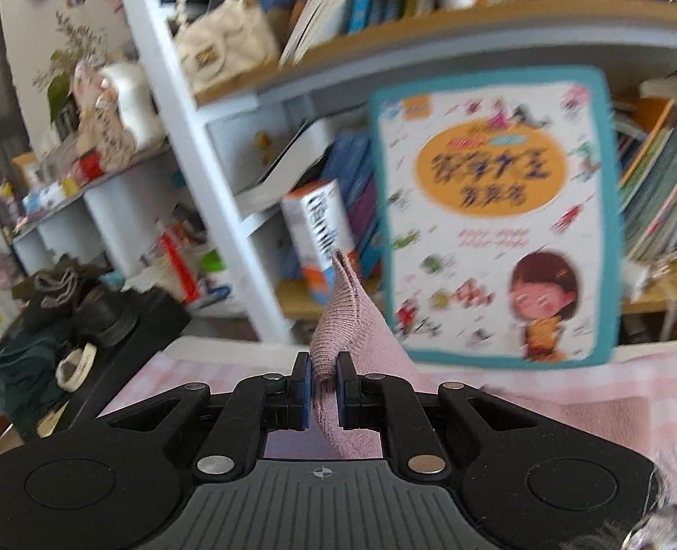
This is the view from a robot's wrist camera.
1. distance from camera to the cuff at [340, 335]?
About 13.8 cm.
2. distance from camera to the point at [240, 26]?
About 28.5 cm.
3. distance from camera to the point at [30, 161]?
About 87.1 cm.
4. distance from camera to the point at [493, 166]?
About 29.5 cm.
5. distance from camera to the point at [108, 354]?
About 47.6 cm.
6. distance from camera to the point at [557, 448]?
About 5.5 cm.
